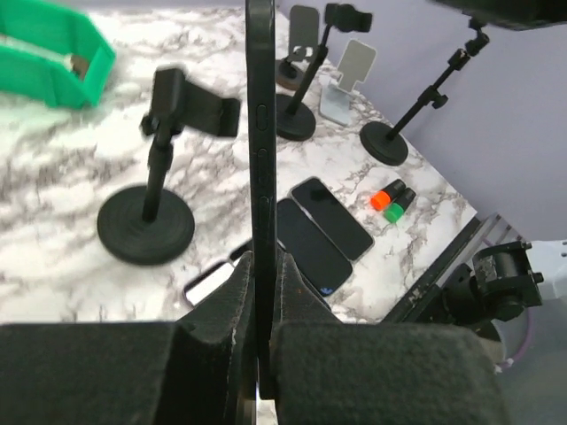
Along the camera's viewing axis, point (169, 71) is 235 mm out.
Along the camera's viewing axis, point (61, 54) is 507 mm out.
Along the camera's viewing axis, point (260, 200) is 103 mm out.
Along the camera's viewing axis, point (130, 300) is 377 mm out.
